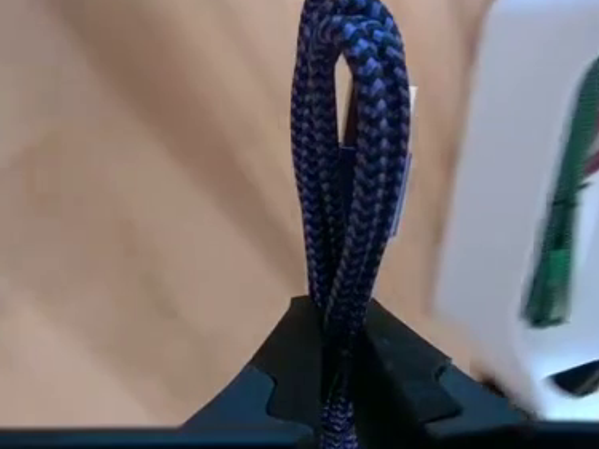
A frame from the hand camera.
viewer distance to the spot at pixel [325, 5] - 8 centimeters.
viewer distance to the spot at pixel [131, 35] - 17 centimeters.
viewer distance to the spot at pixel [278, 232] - 23 centimeters.
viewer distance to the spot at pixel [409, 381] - 7 centimeters.
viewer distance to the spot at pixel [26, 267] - 18 centimeters.
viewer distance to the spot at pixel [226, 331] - 23 centimeters.
